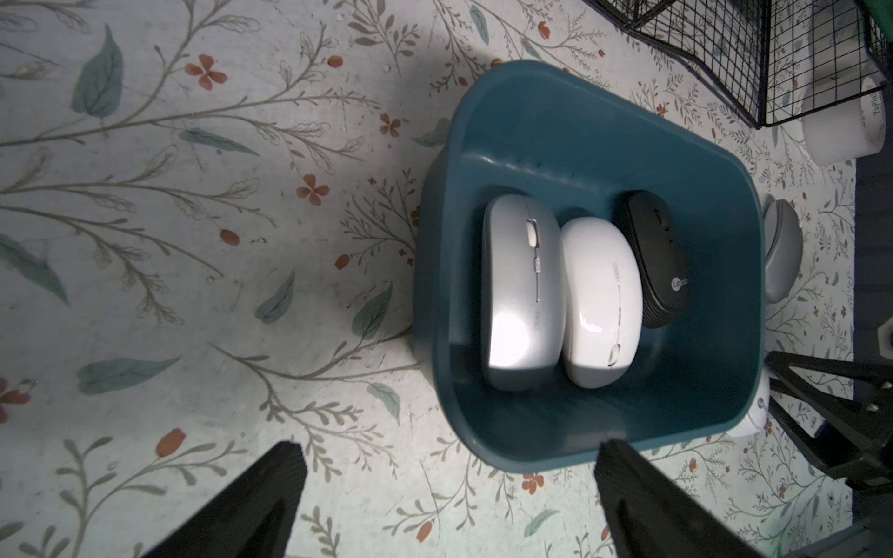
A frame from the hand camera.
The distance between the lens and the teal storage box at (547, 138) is 18.2 cm.
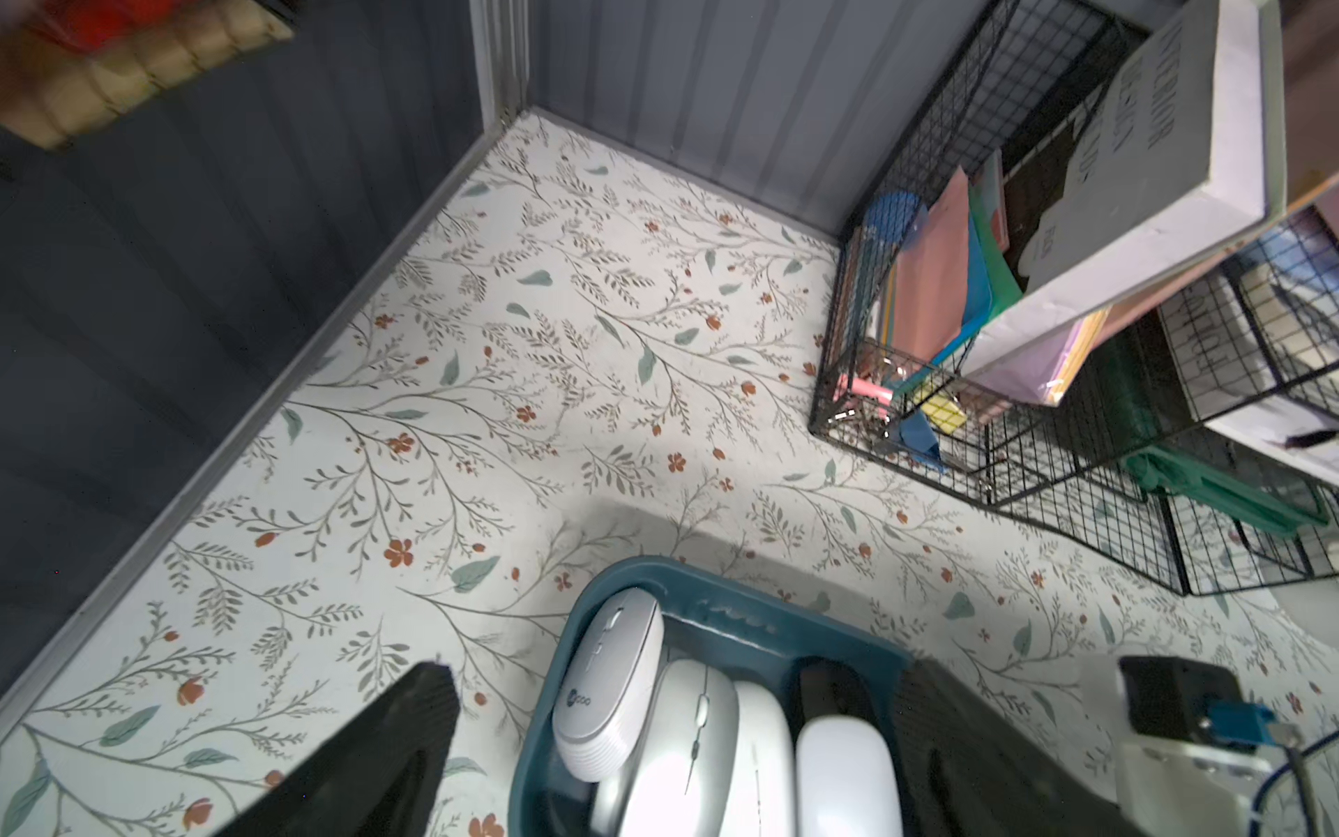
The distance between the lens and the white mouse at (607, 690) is 21.9 cm.
